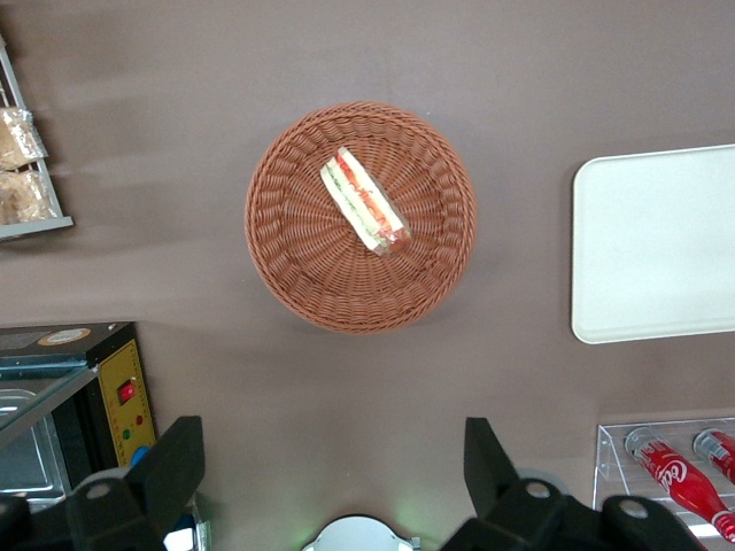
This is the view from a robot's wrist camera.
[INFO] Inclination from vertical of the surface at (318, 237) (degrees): 89 deg
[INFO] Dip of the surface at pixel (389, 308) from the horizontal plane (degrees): 52 deg
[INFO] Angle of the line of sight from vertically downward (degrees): 14 deg
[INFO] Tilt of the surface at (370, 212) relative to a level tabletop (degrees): 40 deg
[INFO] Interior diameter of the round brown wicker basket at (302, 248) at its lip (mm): 274 millimetres
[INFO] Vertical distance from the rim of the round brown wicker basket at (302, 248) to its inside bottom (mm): 48 millimetres
